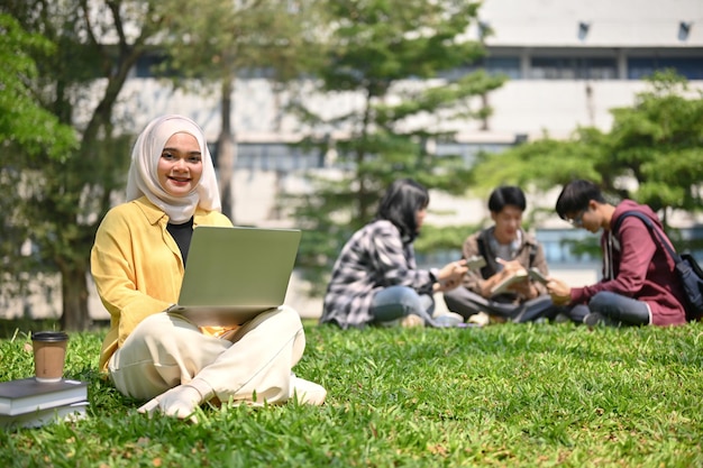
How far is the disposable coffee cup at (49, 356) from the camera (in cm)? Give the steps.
Opposite edges: (49, 331), (49, 382)
Real size ~ 17.2 cm
Size in pixels = 382 - 331 = 51 px
Focal length ~ 840 px
Depth = focal length * real size / size in pixels = 840 * 17.2 / 51 = 283.3 cm
